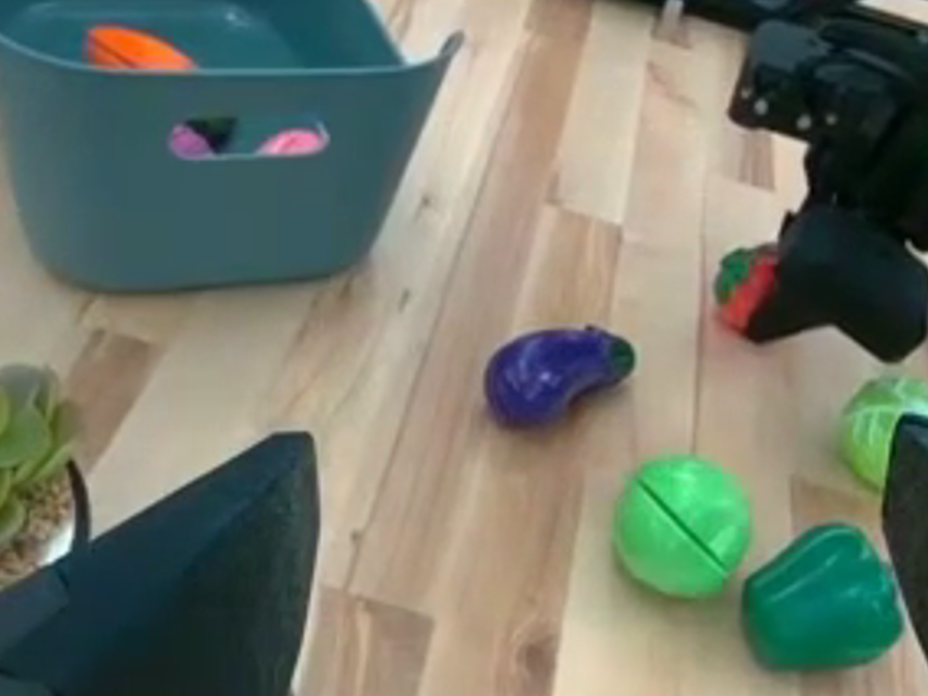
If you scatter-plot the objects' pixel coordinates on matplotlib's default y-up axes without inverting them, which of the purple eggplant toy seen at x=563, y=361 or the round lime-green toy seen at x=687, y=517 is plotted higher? the round lime-green toy
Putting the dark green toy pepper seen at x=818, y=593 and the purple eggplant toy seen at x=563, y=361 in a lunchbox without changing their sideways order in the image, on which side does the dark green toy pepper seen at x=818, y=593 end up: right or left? right
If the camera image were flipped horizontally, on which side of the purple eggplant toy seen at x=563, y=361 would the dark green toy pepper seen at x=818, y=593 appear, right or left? left
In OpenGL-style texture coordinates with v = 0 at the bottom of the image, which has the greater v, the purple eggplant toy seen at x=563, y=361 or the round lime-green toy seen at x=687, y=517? the purple eggplant toy
